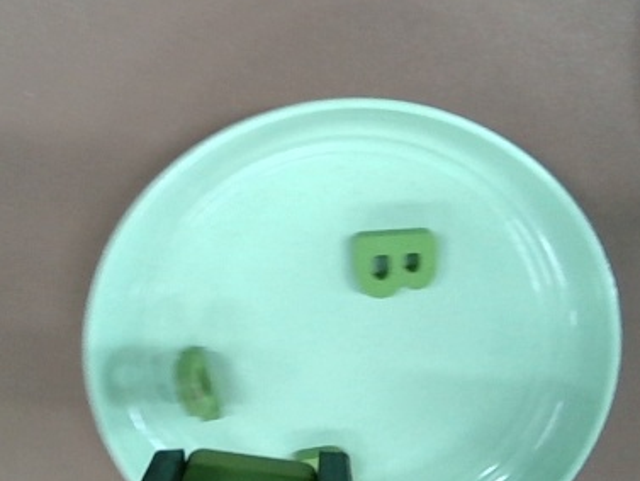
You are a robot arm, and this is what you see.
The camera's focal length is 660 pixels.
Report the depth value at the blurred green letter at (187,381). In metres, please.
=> 0.260 m
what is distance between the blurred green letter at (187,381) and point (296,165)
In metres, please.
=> 0.096 m
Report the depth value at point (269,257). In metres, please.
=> 0.257 m
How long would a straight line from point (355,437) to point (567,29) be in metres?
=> 0.179 m
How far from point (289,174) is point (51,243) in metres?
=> 0.100 m
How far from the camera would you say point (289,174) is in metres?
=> 0.247 m
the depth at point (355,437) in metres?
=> 0.278 m
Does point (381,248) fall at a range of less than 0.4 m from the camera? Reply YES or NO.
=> YES
